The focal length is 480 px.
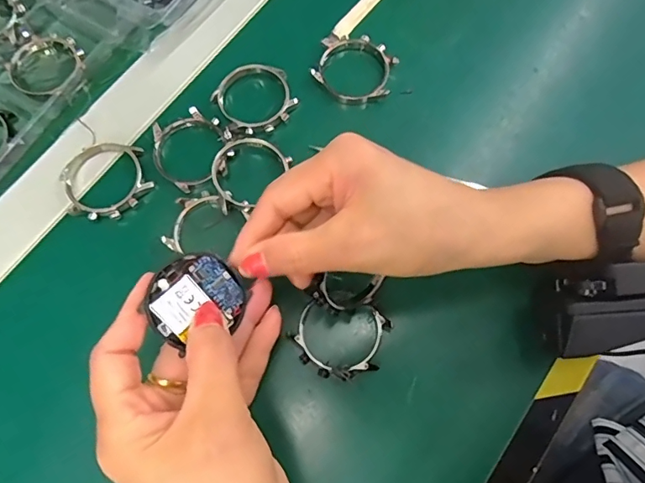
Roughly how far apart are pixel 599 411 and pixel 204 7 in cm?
46.5

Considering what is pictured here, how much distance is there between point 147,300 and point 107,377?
0.035 meters

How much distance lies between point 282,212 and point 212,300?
0.051 meters

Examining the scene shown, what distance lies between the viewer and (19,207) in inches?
11.60

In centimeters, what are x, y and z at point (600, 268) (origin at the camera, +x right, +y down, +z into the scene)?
(12.6, 1.2, 21.6)

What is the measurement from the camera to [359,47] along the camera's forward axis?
0.323 metres

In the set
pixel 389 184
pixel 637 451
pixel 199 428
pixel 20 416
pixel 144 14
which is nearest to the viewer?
pixel 199 428

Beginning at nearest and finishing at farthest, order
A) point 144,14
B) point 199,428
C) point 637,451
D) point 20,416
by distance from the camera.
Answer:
point 199,428, point 20,416, point 637,451, point 144,14

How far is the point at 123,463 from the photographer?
7.03 inches

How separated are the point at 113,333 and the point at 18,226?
140mm

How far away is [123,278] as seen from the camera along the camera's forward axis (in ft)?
0.946

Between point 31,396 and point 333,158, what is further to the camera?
point 31,396

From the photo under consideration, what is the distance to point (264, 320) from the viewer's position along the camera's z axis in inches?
8.99

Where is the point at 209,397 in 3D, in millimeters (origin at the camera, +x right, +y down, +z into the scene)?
(-43, 60, 181)

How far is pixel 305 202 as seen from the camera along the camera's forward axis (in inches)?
8.49

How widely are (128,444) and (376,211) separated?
132 millimetres

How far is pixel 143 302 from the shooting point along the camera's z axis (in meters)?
0.207

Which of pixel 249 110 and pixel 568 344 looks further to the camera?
pixel 249 110

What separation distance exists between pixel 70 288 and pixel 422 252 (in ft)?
0.695

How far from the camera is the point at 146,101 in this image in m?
0.315

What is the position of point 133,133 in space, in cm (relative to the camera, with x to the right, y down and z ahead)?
(-12.1, -6.9, 30.6)

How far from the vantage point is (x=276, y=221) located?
0.726 ft

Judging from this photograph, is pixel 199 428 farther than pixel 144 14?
No
